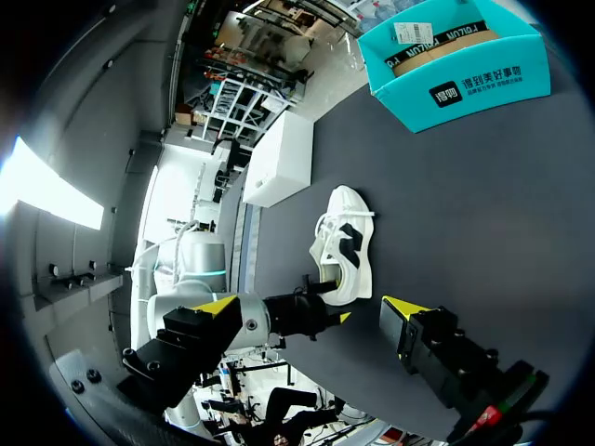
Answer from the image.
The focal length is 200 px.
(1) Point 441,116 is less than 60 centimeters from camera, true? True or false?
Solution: True
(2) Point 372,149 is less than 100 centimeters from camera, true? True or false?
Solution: True
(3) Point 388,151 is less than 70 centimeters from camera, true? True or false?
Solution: True
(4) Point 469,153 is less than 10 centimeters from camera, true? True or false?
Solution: False
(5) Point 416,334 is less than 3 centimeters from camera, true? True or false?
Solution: False
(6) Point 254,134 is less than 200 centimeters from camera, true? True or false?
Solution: False
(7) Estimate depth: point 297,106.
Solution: Somewhere near 292.5 centimeters.
